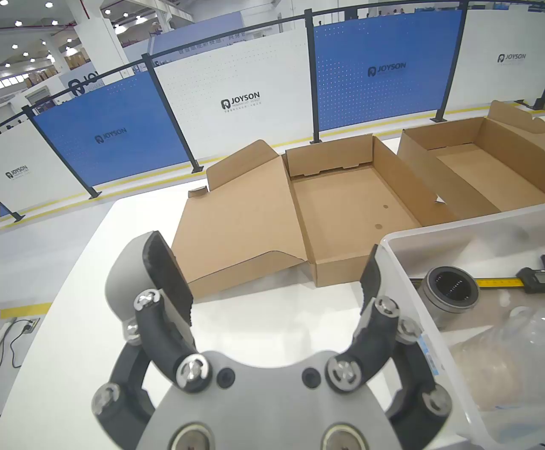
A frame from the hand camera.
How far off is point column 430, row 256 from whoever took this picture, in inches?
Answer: 10.4 in
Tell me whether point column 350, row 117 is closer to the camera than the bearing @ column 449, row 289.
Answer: no
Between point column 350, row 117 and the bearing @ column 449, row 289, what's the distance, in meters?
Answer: 2.585 m
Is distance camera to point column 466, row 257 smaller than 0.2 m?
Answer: no
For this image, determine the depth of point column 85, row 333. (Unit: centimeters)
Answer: 33.1 cm
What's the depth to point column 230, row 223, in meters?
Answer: 0.395 m
